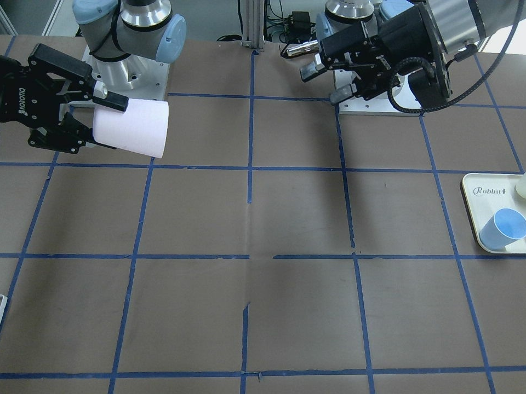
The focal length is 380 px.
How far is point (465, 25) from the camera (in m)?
0.443
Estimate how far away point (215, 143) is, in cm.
99.9
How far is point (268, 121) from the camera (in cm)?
104.5
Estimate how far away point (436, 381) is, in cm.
74.2
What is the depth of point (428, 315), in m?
0.805
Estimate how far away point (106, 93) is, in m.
0.455
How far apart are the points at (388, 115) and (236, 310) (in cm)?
68.0
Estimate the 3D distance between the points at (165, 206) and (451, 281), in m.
0.673
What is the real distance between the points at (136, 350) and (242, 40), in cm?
90.6
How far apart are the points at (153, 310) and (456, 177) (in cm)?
79.6
